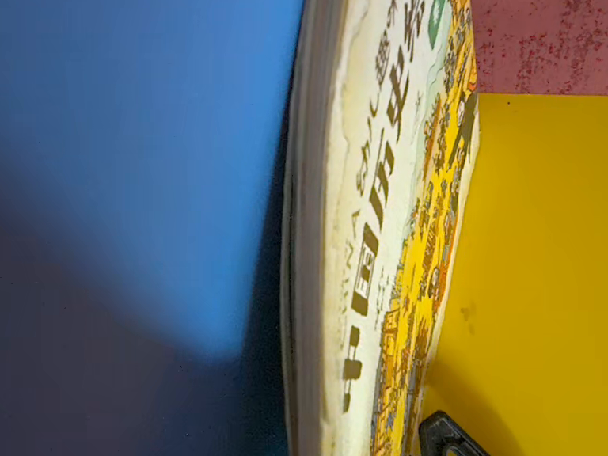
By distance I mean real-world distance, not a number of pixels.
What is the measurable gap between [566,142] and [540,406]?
13.5 centimetres

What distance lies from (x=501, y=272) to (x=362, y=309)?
18.3 cm

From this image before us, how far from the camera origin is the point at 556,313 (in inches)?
10.94

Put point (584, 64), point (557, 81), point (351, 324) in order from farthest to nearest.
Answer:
point (557, 81) → point (584, 64) → point (351, 324)

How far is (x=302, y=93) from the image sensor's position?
88 mm

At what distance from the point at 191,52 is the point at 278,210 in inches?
1.35

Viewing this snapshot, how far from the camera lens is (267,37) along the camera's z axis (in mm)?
78

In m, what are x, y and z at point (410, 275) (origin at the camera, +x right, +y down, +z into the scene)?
(0.039, 0.017, 0.195)

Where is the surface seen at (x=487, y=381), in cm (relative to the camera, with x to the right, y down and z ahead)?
(9.8, 7.7, 28.0)

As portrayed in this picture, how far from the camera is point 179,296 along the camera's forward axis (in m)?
0.066

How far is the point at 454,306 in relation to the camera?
0.296 meters

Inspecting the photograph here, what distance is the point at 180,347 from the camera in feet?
0.222

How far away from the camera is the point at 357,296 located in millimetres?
128

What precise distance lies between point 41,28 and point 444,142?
0.644ft

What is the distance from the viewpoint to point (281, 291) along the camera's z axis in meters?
0.091

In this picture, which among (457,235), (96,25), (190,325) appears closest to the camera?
(96,25)

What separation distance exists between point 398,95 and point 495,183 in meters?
0.181

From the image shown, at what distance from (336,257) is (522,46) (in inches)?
15.86

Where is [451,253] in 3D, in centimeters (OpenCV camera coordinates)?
(7.9, 1.3, 28.5)

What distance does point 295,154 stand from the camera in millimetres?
88

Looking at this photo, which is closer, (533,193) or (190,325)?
(190,325)

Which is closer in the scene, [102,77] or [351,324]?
[102,77]

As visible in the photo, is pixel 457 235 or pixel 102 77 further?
pixel 457 235
